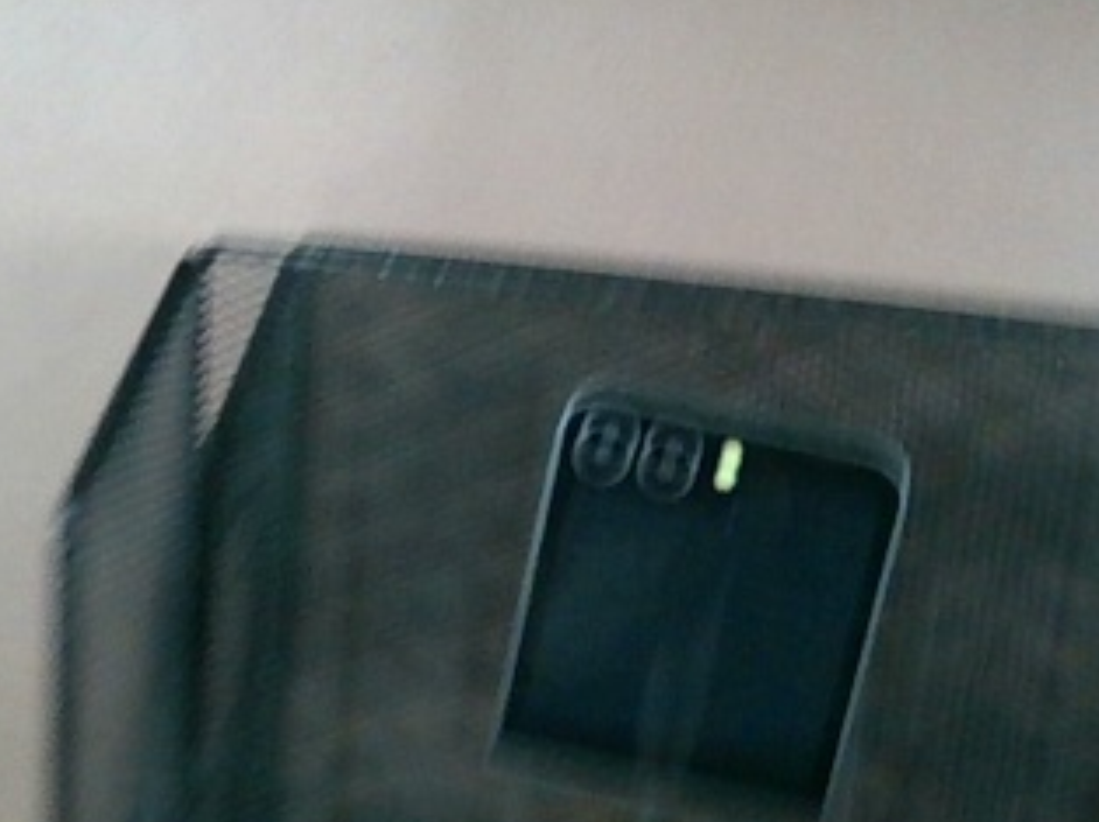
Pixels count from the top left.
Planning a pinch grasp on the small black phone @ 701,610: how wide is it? 3 inches
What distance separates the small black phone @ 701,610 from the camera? 11 inches
